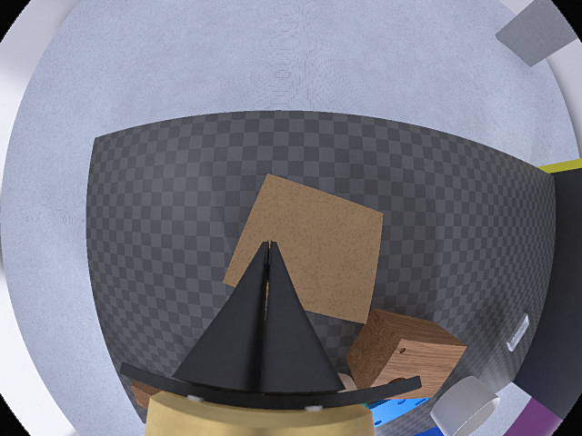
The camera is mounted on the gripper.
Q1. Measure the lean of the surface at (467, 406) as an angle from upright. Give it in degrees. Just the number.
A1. 0

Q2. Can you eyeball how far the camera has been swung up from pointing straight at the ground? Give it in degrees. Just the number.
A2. 0

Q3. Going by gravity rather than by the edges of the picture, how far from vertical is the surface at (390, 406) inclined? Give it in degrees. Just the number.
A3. 89

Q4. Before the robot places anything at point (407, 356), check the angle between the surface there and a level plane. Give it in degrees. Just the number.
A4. 1

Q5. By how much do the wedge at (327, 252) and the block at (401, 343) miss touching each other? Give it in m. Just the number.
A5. 0.029

